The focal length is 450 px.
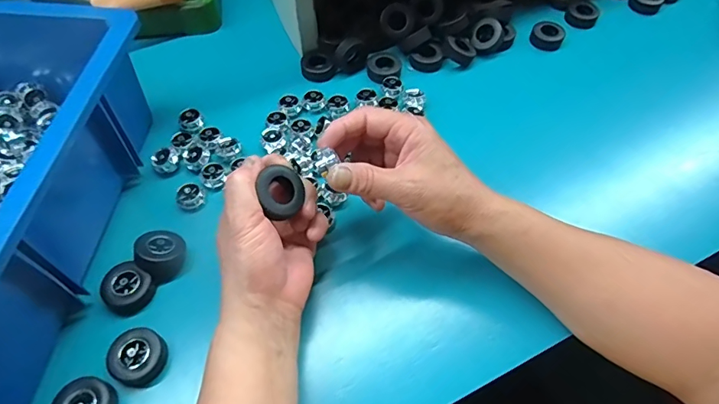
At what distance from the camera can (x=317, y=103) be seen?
0.47 metres

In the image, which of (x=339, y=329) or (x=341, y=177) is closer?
(x=341, y=177)

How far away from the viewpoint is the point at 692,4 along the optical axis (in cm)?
58.4

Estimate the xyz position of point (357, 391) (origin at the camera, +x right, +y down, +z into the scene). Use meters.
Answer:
(-0.001, 0.136, 0.320)

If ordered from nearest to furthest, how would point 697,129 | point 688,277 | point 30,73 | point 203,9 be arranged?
point 688,277 → point 30,73 → point 203,9 → point 697,129

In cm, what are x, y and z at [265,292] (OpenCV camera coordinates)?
(-6.0, 5.8, 28.5)

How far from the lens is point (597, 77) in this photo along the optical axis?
2.082 feet

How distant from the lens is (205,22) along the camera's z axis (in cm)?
53.6

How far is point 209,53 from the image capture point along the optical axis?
55.8cm

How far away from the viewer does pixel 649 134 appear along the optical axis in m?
0.64

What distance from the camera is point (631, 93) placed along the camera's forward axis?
62.2 centimetres

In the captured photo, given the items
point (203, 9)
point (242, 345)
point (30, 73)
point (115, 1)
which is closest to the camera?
point (242, 345)

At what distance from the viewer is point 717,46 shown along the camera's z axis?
0.56 meters

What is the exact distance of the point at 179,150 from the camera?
42.2 cm

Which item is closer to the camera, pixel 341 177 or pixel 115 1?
pixel 341 177

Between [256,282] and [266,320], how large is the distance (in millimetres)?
26

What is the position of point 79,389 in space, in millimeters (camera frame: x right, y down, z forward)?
(-188, 125, 298)

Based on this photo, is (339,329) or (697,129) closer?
(339,329)

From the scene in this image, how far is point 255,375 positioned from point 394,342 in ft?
0.39

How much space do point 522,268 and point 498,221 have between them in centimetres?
4.2

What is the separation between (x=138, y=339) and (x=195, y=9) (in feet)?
1.26

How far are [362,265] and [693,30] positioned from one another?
0.54 m

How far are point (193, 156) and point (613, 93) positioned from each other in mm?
572
